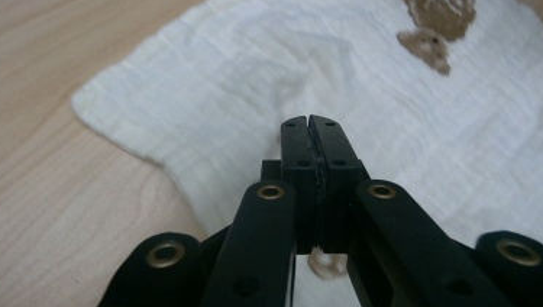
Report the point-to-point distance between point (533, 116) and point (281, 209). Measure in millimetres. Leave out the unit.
202

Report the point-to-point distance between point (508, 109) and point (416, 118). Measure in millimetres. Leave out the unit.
63

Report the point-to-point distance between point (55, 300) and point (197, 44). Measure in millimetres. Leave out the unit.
145

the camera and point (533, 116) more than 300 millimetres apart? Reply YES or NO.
NO.

